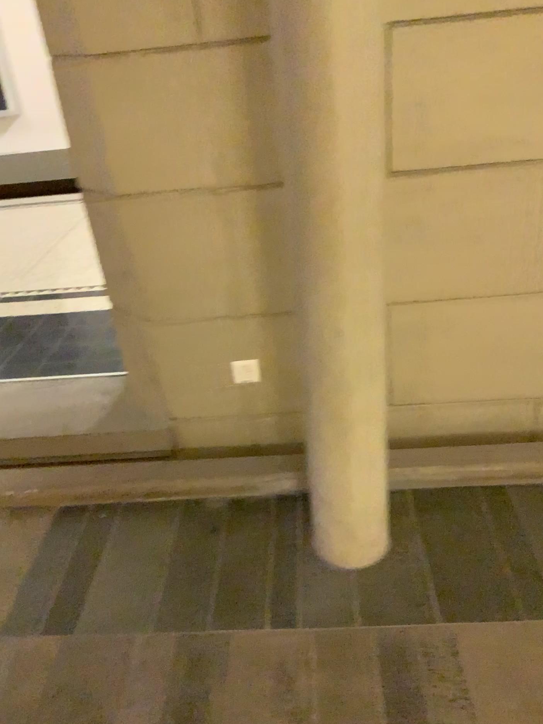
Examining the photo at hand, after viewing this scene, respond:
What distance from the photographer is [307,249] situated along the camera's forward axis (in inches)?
52.6

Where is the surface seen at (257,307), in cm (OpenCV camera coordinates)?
(-4, -18, 199)

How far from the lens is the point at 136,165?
70.5 inches

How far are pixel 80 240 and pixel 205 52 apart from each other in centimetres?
321

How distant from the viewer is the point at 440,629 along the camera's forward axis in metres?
1.53

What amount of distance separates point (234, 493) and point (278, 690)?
2.18ft

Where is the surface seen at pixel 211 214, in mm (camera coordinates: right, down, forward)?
(-181, -444, 1849)

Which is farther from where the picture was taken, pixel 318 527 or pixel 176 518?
pixel 176 518

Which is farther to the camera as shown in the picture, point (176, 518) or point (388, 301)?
point (176, 518)

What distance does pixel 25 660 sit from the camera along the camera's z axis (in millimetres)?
1576

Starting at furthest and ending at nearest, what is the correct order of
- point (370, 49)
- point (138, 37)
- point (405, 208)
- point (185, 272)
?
1. point (185, 272)
2. point (405, 208)
3. point (138, 37)
4. point (370, 49)

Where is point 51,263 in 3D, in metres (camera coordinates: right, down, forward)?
(-1.50, -0.67, 4.20)

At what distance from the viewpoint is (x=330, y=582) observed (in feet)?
5.53

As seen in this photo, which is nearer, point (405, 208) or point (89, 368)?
point (405, 208)

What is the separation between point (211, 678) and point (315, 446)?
0.61 metres

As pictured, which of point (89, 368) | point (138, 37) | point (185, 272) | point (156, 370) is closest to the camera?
point (138, 37)

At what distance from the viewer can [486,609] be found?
1568mm

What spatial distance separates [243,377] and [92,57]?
3.51ft

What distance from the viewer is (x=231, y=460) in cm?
218

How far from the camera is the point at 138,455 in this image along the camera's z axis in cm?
228

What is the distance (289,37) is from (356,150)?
237 millimetres

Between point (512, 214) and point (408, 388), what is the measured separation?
2.17ft

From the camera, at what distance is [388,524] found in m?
1.81
